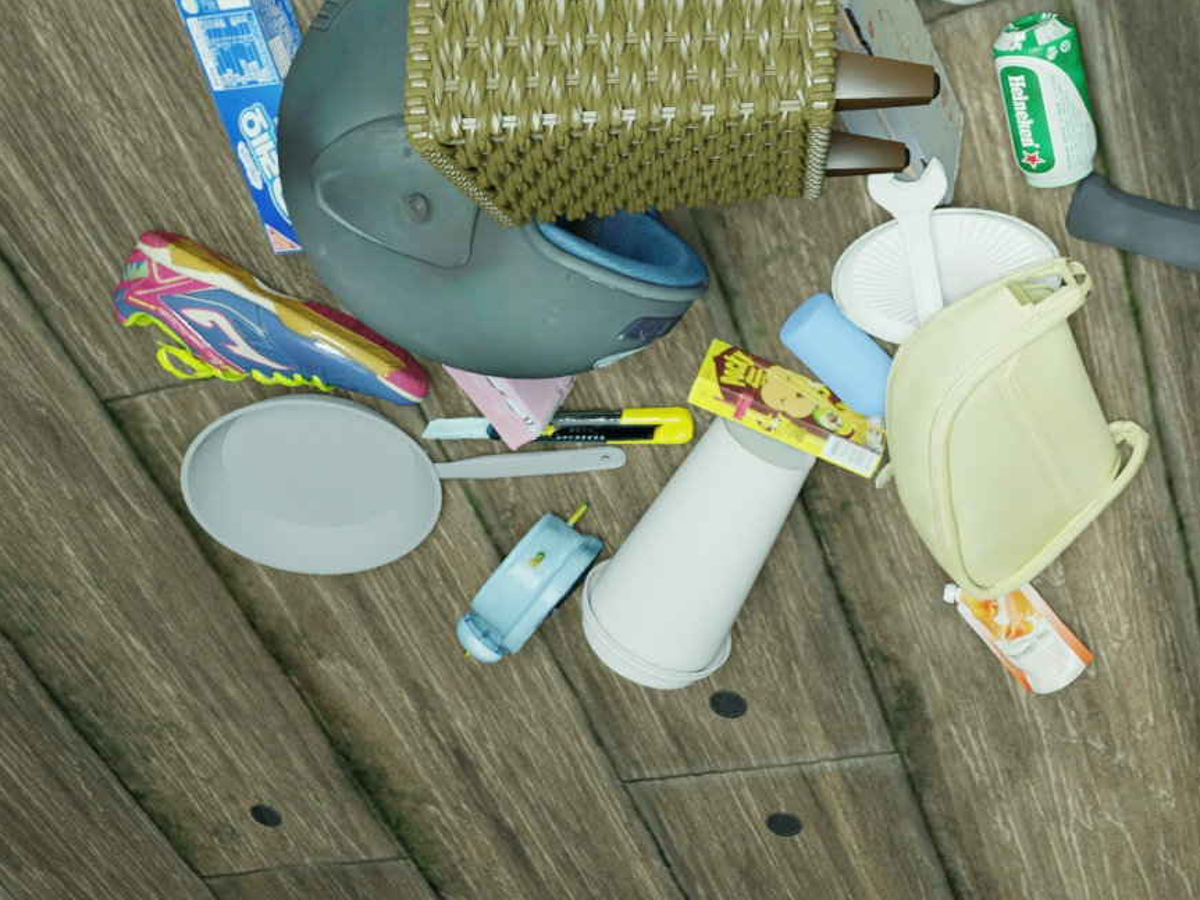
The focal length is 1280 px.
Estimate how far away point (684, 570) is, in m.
0.945
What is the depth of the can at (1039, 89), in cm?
80.8
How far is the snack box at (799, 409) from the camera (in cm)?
95.9
